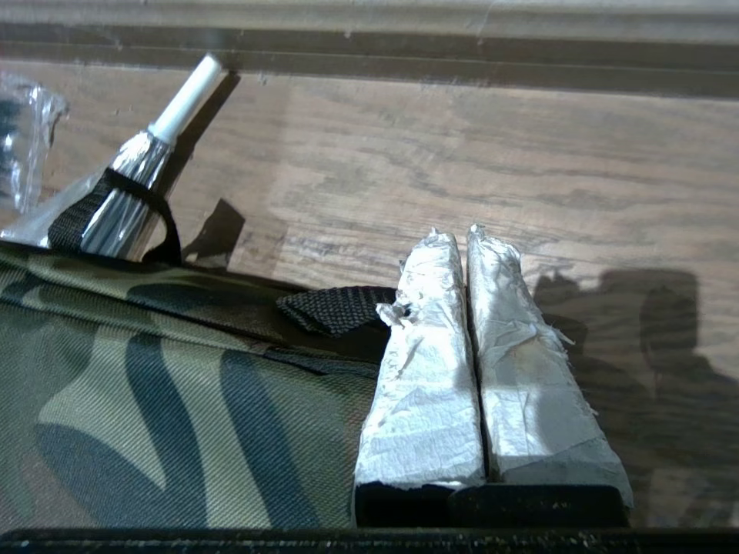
For this photo, is the point at (219, 409) or the point at (156, 60) closer to the camera?
point at (219, 409)

Quick one: depth of the point at (620, 173) in inches? Just the number.
11.4

Length of the straight line joining the point at (85, 447) and the point at (620, 173) in inches? Just the number.
11.9

Say the depth of the point at (697, 116). (Unit: inches) Just the number.
10.9

How far off is the point at (85, 447) from whoever took this picture in inches? Just the number.
7.4

